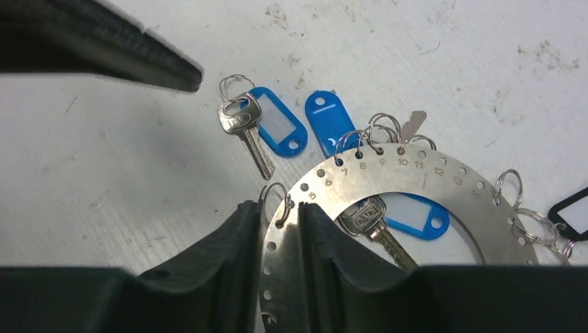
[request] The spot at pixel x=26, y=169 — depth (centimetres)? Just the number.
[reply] 19.7
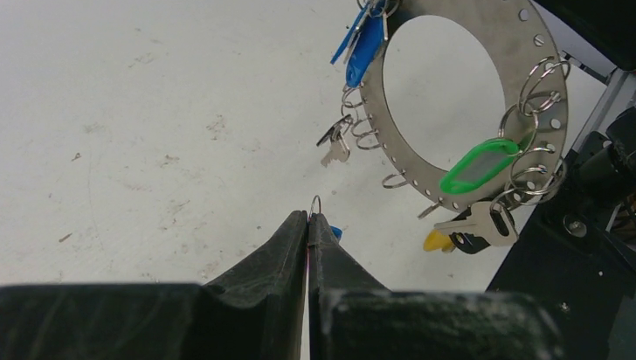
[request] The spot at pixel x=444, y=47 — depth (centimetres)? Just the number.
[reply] 58.7
